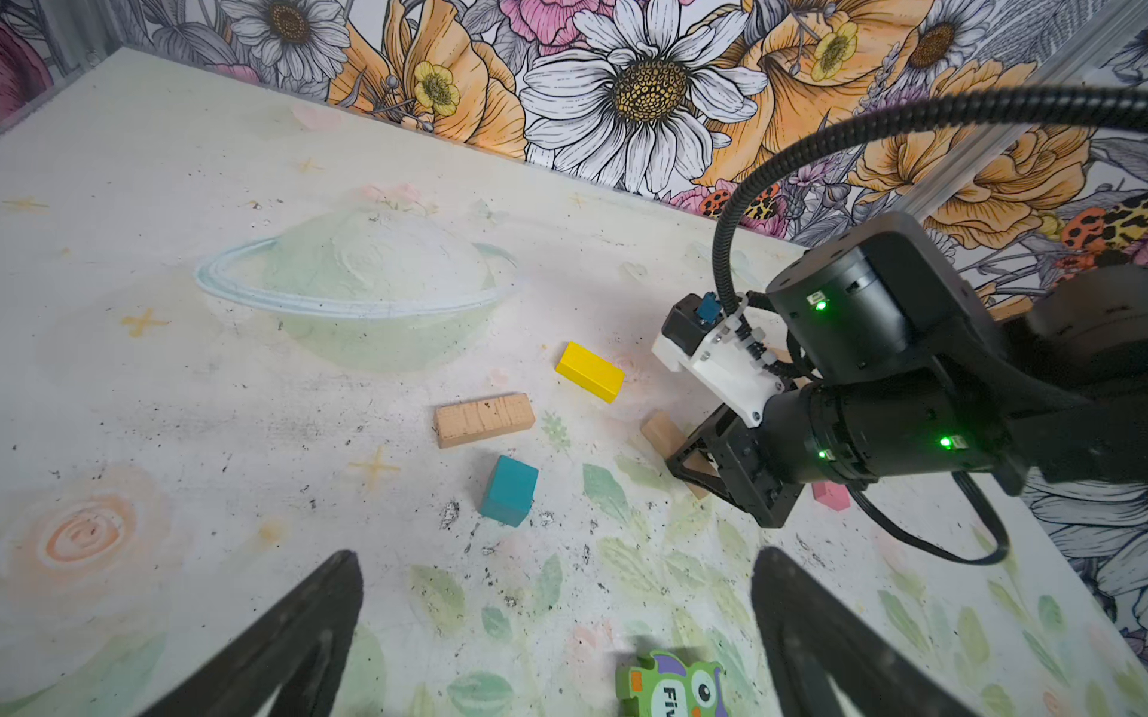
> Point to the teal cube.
(509, 490)
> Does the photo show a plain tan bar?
yes
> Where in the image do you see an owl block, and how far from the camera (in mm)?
(671, 686), 247 mm
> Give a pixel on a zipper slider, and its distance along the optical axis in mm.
not found
